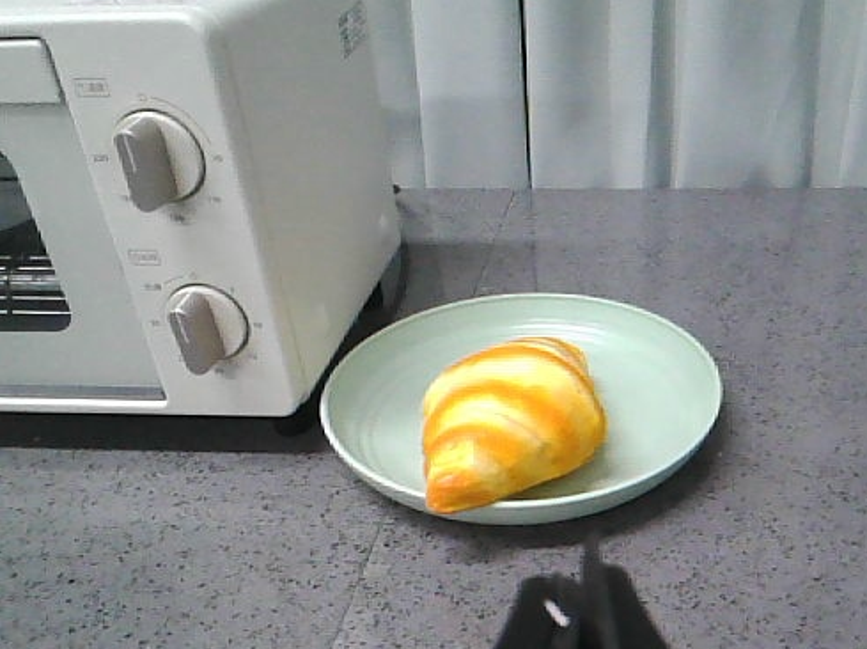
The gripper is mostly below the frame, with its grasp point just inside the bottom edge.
the pale green plate at (663, 376) left-right relation to gripper = right
L/R of the bread at (513, 421) w.r.t. gripper = left
the pale green plate at (663, 376) depth along approach from fingertips = 34 centimeters
